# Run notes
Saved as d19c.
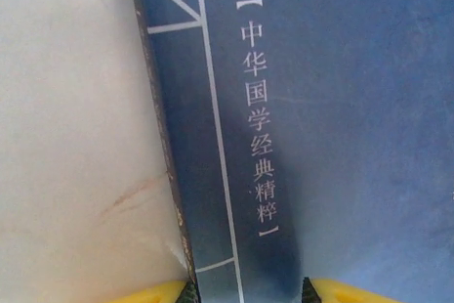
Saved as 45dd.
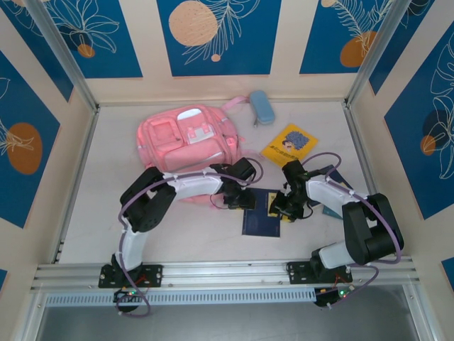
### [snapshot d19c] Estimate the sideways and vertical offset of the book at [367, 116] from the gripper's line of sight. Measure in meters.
0.027 m to the right and 0.042 m up, roughly.

